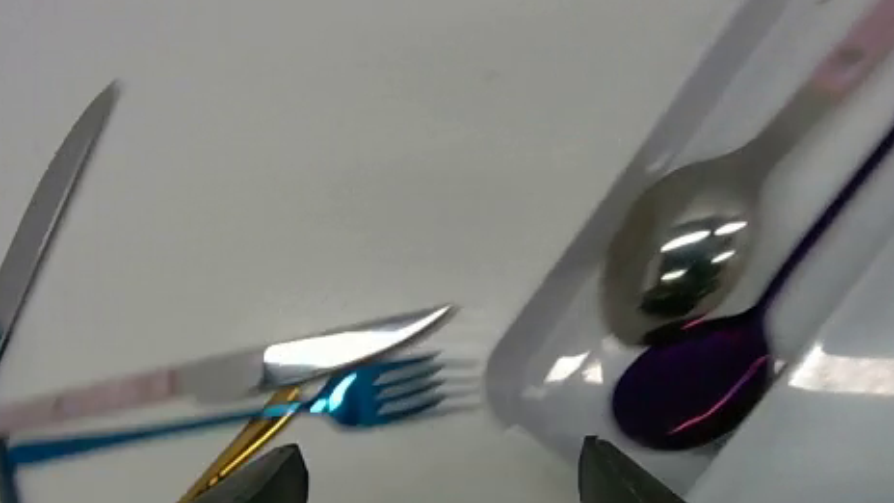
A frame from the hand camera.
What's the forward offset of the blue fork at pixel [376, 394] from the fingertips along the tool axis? 8.9 cm in the pointing direction.
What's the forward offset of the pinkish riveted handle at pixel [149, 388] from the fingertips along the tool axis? 11.1 cm in the pointing direction.
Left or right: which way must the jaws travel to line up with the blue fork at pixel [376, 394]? Left, I think.
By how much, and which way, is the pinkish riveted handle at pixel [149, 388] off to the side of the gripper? Should be 12.5 cm left.
